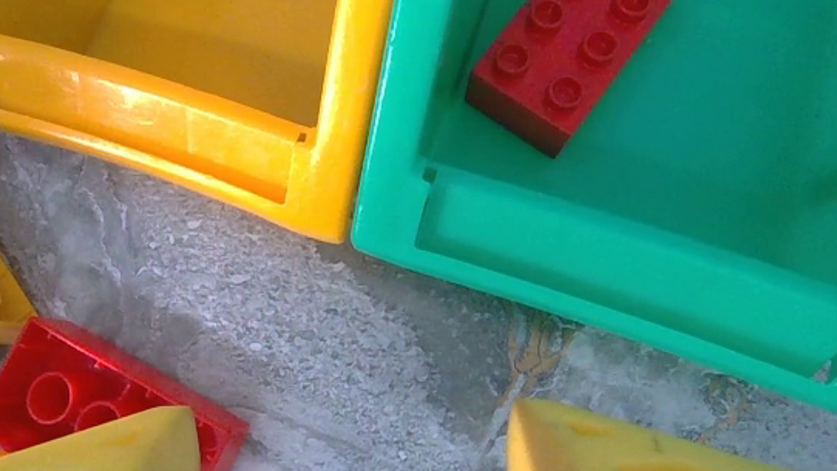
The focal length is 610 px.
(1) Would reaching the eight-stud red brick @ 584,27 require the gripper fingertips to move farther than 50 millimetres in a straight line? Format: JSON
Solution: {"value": true}
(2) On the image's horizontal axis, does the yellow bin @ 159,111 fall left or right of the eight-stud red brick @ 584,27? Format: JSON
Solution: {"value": "left"}
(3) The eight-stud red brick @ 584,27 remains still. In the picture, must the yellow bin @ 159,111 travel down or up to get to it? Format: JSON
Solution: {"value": "up"}
